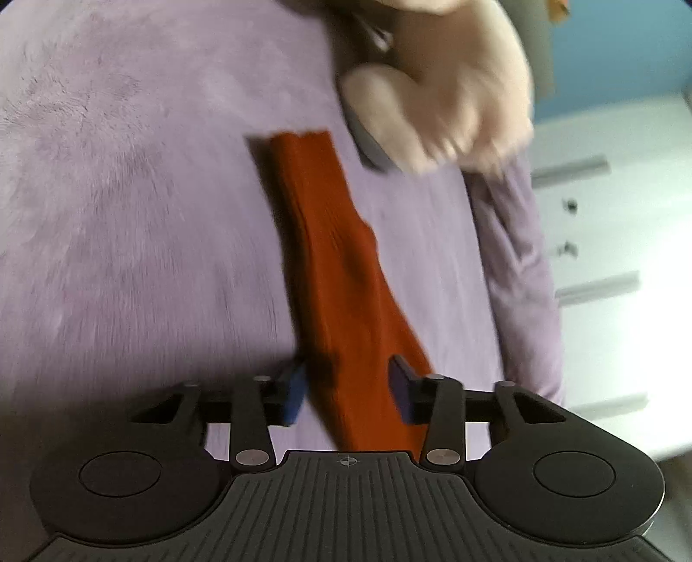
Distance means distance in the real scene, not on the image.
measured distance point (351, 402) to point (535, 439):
4.1 inches
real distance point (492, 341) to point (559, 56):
64.1 inches
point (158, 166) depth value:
4.0 inches
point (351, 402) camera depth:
6.1 inches
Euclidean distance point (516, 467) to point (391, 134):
9.8 inches
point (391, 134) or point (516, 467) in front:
point (516, 467)
